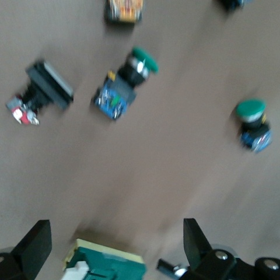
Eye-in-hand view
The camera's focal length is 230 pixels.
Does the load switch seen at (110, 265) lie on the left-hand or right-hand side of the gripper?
left
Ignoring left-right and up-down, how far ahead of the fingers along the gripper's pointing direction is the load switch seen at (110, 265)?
134 mm
